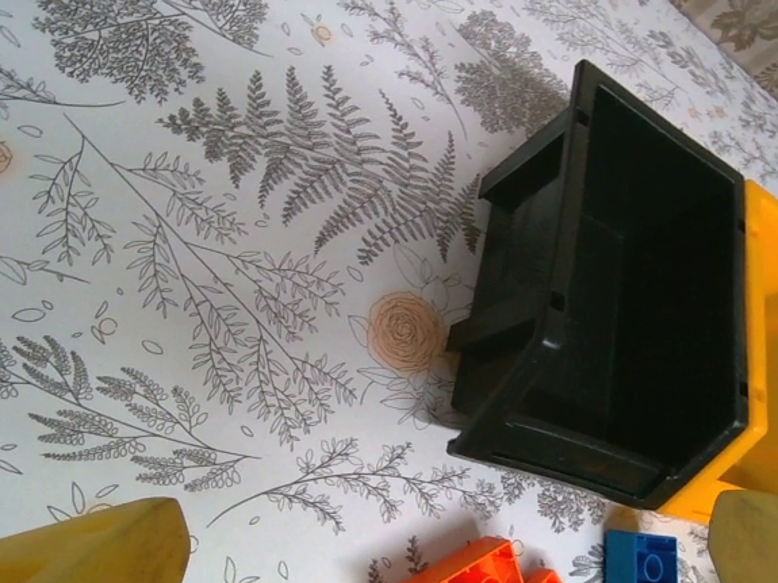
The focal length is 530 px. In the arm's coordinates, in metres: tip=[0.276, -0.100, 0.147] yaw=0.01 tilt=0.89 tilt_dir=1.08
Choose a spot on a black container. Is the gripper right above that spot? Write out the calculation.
Black container: pixel (636, 271)
Going straight down, the gripper lands at: (271, 503)
Error right in the image ≈ 0.204 m
Error up in the image ≈ 0.130 m
Image right, in the arm's axes = (cos(yaw), sin(yaw)) = (cos(0.01), sin(0.01)) = (1.000, 0.010)
Image up, in the arm's axes = (-sin(yaw), cos(yaw)) = (-0.010, 1.000)
Move = error right × image right + error up × image up = 0.204 × (1.000, 0.010) + 0.130 × (-0.010, 1.000) = (0.203, 0.132) m
New position = tip + move = (0.276, -0.100) + (0.203, 0.132) = (0.479, 0.032) m
Length of the move = √(0.203² + 0.132²) = 0.242 m
Lined up (within 0.02 m)? 0.242 ≥ 0.02, so no
